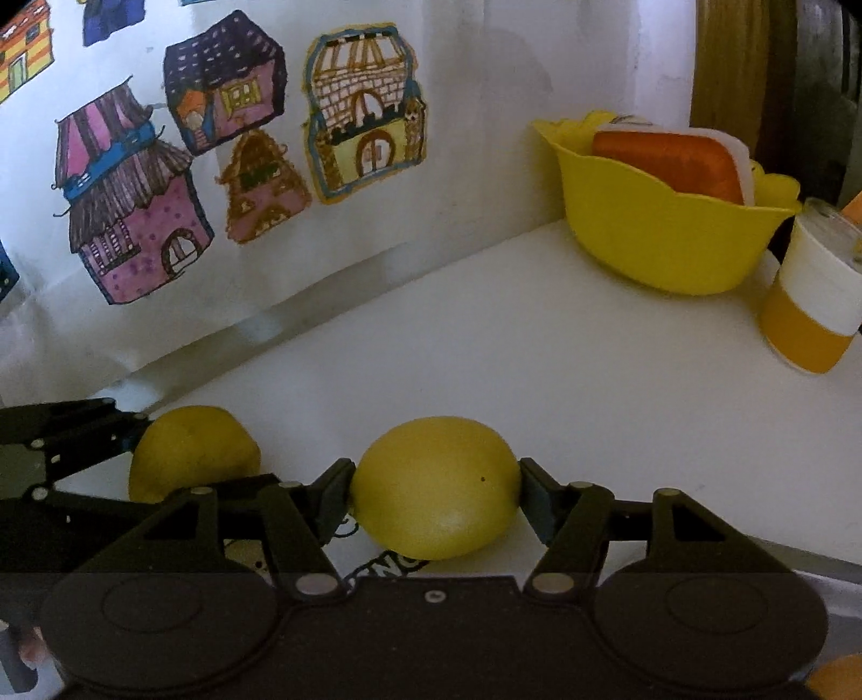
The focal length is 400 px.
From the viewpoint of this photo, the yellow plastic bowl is 21.3 centimeters away.
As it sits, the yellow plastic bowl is 9.6 centimeters tall.
